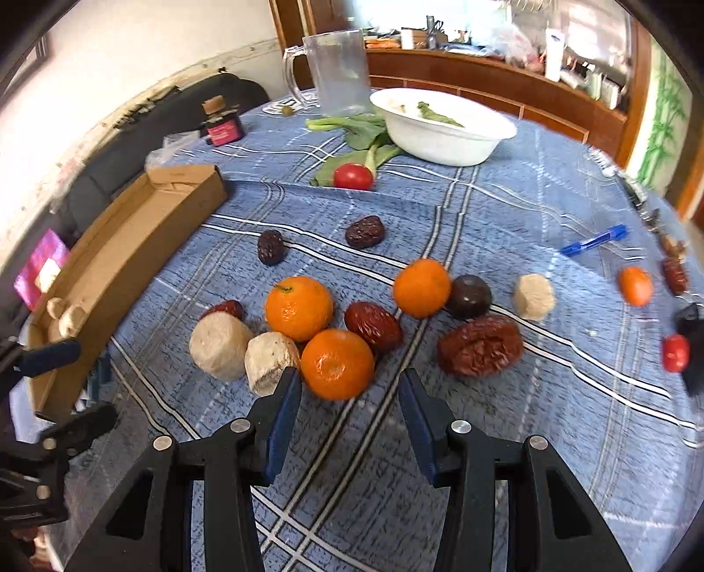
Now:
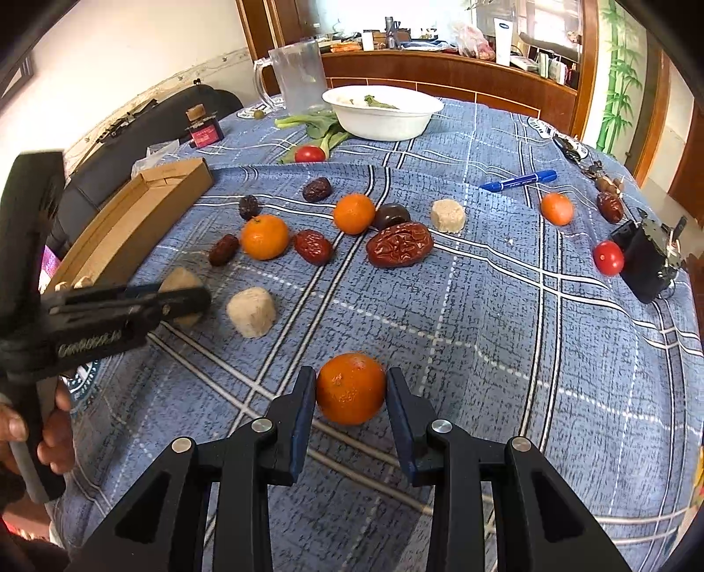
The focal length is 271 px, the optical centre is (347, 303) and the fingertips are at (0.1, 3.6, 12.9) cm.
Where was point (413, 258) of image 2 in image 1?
[497, 370]
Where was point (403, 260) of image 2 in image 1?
[485, 371]
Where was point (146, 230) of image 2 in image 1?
[146, 252]
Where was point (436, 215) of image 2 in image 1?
[523, 298]
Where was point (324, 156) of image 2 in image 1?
[371, 179]
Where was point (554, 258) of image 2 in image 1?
[631, 358]
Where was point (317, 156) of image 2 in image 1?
[363, 180]
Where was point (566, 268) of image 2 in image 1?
[641, 373]
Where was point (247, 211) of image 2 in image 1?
[270, 254]
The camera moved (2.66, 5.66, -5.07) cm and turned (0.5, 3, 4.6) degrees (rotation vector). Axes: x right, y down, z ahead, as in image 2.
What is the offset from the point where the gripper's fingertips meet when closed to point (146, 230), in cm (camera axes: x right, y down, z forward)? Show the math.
In image 1: (146, 252)
Lens distortion: too large to triangulate
Estimated depth ≈ 22.0 cm
Right of the camera ≈ -21.4 cm
Down from the camera ≈ -7.7 cm
From the fingertips = (right, down, depth) - fingertips = (-21.4, -7.7, 22.0) - (0.1, 3.6, 12.9) = (-21.5, -11.3, 9.1) cm
Is that point where the fingertips would close? no
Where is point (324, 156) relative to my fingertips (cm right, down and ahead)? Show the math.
In image 1: (371, 179)
Lens distortion: too large to triangulate
Estimated depth ≈ 25.4 cm
Right of the camera ≈ -2.5 cm
Down from the camera ≈ -15.4 cm
From the fingertips = (right, down, depth) - fingertips = (-2.5, -15.4, 25.4) - (0.1, 3.6, 12.9) = (-2.6, -19.0, 12.5) cm
Is that point where the fingertips would close? no
